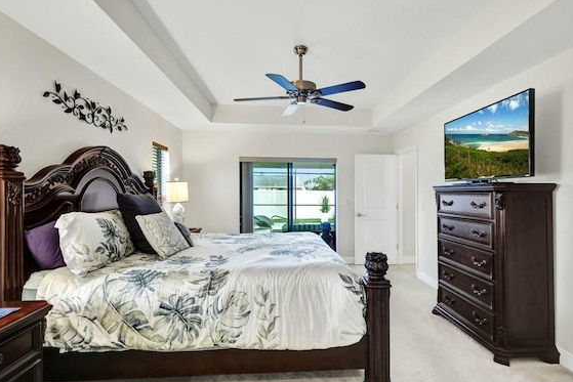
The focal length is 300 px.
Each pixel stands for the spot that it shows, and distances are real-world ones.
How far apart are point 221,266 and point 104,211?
1.38 m

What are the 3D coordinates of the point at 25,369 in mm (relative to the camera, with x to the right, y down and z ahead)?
(-1160, 795, 1375)

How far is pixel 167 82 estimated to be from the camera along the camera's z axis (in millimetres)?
2992

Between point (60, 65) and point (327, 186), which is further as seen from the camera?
point (327, 186)

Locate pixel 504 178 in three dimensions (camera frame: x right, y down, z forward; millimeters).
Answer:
(1923, -106, 2617)

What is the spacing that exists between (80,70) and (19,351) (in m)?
2.17

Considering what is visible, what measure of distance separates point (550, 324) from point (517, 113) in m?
1.62

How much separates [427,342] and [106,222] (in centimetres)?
272

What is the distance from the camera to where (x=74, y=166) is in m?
2.43

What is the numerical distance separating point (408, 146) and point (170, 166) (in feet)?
12.2

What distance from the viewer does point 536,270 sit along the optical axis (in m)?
2.24

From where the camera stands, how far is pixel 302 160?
5.38 m

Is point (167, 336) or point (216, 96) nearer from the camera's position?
point (167, 336)

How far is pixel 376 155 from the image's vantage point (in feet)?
17.3

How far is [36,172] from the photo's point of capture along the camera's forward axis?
219 cm

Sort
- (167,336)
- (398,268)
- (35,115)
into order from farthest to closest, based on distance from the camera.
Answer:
(398,268) → (35,115) → (167,336)

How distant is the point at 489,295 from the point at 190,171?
14.7 ft

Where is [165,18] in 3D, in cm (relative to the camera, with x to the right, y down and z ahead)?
(-92, -131, 240)

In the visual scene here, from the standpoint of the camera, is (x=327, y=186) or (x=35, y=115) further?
(x=327, y=186)

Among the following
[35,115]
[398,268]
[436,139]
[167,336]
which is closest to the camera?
[167,336]

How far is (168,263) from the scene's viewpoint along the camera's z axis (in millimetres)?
2116

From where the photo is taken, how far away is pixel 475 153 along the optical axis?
2742 millimetres

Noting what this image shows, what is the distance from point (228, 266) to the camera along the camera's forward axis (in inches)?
78.4
